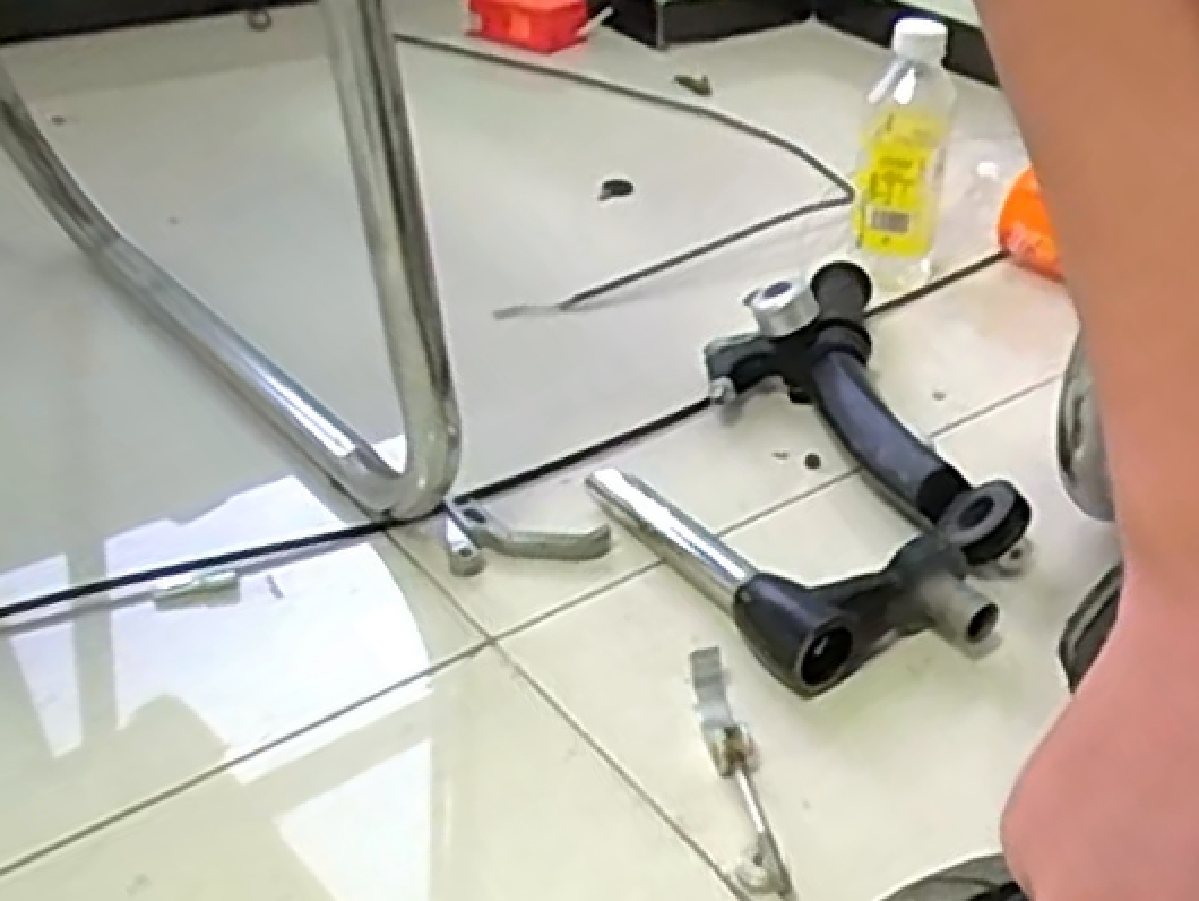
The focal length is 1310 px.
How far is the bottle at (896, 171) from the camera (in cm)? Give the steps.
Edges: (920, 17), (884, 293)
Physical size ≈ 18.1 cm
Apparent size = √((920 - 884)² + (293 - 17)²) = 278 px
Depth = focal length · physical size / apparent size = 1310 · 18.1 / 278 = 85.3 cm
